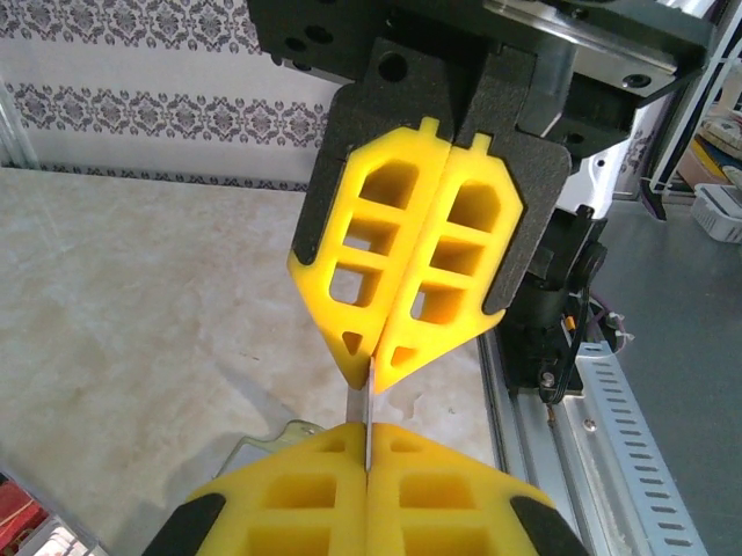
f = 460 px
If the image were rotated a full 360 degrees, which side would the holder at (251, 445) be on, right or left?
Left.
From the camera's own point of view, is the holder at (251, 445) toward its left or right?
Left.
If each half of the frame held a separate inventory, which half's inventory, left or right, would contain the metal rail at (602, 405)?
Right.
